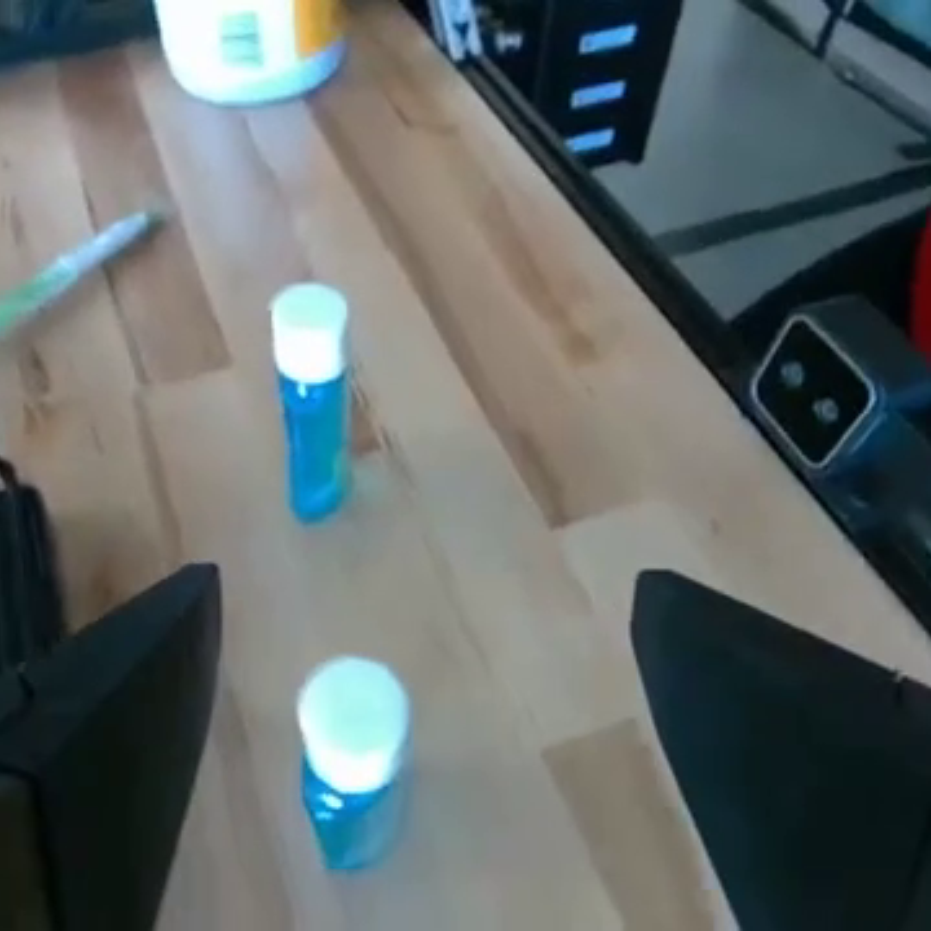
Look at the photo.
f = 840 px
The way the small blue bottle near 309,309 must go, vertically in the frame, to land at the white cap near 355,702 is down.
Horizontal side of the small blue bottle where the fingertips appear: right
